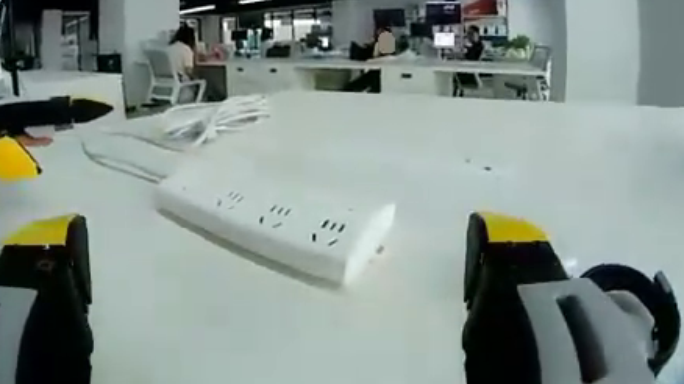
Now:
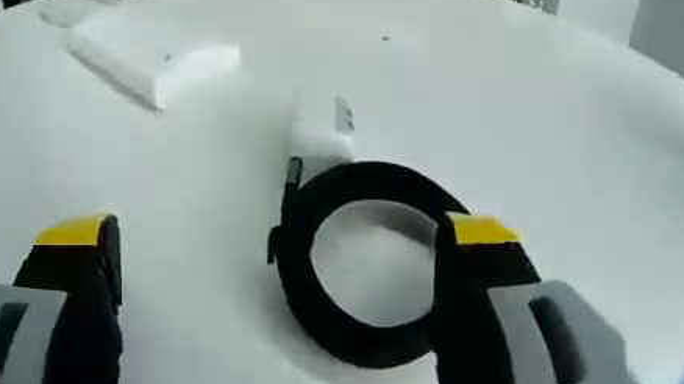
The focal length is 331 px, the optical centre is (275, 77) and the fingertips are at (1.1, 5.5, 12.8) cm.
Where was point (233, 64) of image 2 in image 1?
[390, 224]
